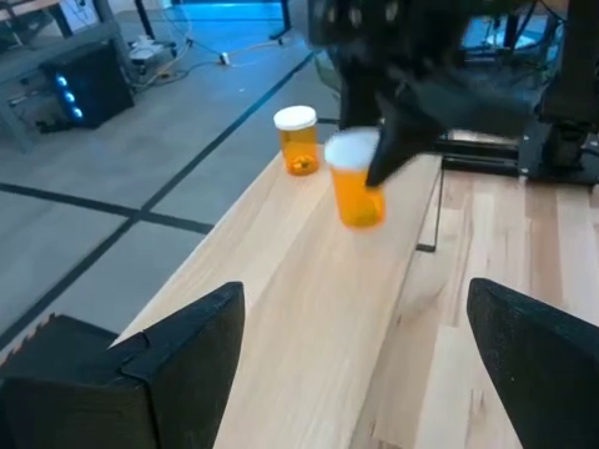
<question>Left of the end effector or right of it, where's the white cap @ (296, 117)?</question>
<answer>left</answer>
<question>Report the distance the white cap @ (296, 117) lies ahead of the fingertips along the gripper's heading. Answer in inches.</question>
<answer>13.7 in</answer>
